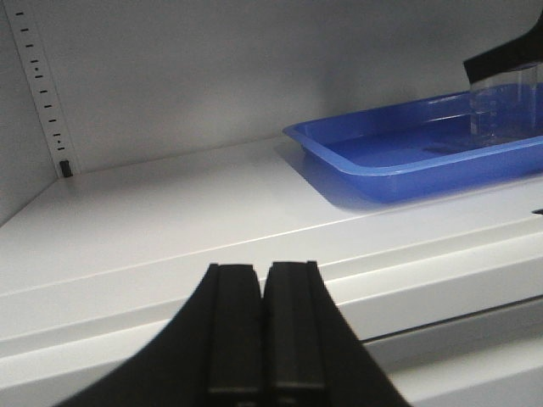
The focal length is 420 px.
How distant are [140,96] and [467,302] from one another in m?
0.490

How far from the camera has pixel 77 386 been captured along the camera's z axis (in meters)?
0.200

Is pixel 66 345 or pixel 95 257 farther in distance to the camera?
pixel 95 257

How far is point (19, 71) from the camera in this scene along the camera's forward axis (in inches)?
20.94

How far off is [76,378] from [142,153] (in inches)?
17.17

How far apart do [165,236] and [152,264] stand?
45 mm

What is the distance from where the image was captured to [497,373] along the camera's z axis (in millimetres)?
237

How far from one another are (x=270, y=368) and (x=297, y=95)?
0.572 metres

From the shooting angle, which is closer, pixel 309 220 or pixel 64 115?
pixel 309 220

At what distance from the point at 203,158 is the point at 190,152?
0.218 ft

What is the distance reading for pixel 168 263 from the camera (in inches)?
10.80

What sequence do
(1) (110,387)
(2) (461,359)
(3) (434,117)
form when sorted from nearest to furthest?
(1) (110,387), (2) (461,359), (3) (434,117)

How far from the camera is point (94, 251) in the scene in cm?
31.4

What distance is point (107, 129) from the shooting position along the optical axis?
0.586 meters

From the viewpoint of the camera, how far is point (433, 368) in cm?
23.4

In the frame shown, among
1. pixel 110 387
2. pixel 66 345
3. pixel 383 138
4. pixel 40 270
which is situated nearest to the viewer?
pixel 110 387

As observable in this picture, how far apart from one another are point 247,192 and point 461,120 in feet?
0.961

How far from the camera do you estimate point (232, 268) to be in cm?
11.0

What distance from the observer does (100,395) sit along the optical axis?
2.46 inches

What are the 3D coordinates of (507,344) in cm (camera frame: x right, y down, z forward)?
(13.9, 9.1, 23.8)

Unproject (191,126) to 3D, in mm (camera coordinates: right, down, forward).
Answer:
(-102, -84, 605)

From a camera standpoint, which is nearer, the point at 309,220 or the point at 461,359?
the point at 461,359

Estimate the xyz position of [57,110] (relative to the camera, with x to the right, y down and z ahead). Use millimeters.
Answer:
(-275, -100, 568)
